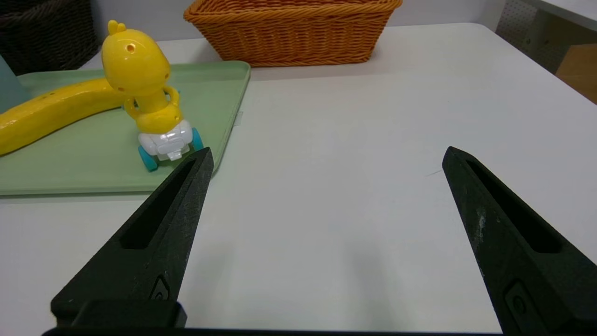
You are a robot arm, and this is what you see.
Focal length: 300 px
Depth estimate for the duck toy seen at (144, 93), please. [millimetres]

roughly 251 millimetres

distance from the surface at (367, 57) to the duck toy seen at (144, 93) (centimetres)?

roughly 31.8 centimetres

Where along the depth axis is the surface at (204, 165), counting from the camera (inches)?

roughly 4.4 inches

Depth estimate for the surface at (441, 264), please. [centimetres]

roughly 20.1 centimetres

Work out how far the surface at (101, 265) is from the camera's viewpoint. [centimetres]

roughly 6.6 centimetres

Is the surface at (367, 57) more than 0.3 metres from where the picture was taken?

yes

